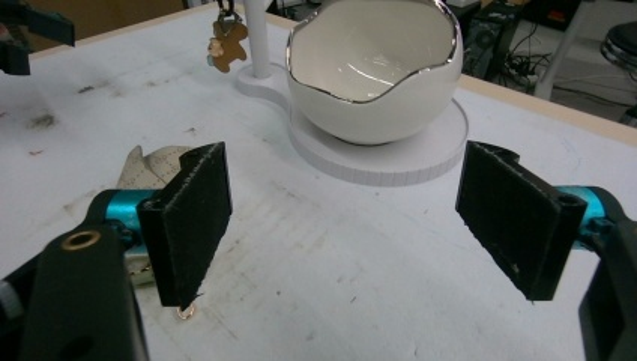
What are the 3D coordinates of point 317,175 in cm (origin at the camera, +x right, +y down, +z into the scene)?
(0.0, -0.4, 26.8)

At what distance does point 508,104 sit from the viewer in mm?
342

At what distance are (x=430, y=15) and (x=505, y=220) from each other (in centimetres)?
20.9

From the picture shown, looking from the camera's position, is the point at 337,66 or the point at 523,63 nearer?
the point at 337,66

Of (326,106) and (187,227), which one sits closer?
(187,227)

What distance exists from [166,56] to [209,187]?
421 mm

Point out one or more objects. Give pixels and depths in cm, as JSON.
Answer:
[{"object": "pouch", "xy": [155, 170], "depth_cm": 23.4}, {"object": "brown charm", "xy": [226, 41], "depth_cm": 33.8}]

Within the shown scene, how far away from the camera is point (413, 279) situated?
0.20 metres

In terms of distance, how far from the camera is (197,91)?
1.211 ft

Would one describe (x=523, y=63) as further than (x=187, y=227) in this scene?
Yes

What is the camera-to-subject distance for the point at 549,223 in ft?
0.24

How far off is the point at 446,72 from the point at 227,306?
20.2 cm

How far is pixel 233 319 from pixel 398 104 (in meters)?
0.17

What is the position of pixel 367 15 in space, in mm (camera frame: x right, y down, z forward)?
(42, -141, 280)

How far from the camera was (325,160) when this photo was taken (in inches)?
10.38

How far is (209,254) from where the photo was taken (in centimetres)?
9.2

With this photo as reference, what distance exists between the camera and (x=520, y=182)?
0.267ft

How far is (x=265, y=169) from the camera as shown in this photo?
0.27 metres
